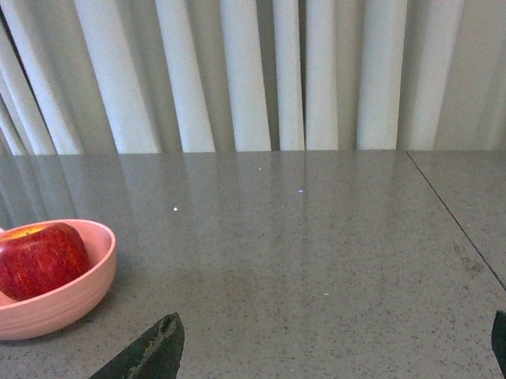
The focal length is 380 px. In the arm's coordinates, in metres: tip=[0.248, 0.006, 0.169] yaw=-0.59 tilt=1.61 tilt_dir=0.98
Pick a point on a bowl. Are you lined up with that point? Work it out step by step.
Bowl: pixel (54, 298)
Going straight down, the gripper lands: below the image
Gap right in the image ≈ -0.190 m
Gap up in the image ≈ 0.147 m
Image right, in the arm's axes = (cos(yaw), sin(yaw)) = (cos(-0.59), sin(-0.59)) = (0.831, -0.556)
Image up, in the arm's axes = (-sin(yaw), cos(yaw)) = (0.556, 0.831)
Move = gap right * image right + gap up * image up = -0.190 * (0.831, -0.556) + 0.147 * (0.556, 0.831) = (-0.076, 0.228) m
Target = tip + move = (0.248, 0.006) + (-0.076, 0.228) = (0.172, 0.234) m
Length of the move = sqrt((-0.076)^2 + 0.228^2) = 0.240 m
Lined up (within 0.02 m)? 0.240 >= 0.02, so no
